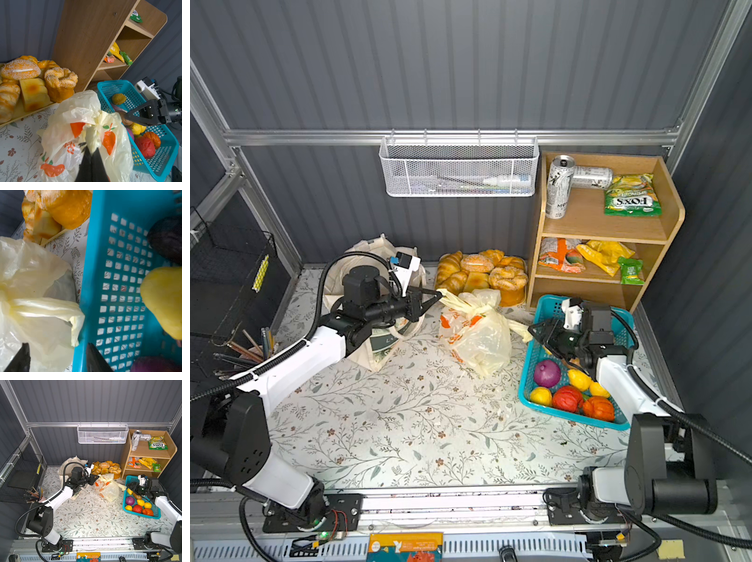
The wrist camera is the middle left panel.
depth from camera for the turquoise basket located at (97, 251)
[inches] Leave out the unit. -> 4.6
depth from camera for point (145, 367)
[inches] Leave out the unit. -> 5.6
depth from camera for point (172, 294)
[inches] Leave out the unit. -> 4.9
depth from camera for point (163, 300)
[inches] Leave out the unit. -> 5.1
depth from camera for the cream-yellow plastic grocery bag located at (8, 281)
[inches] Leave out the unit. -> 5.6
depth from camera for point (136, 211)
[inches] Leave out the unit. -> 5.8
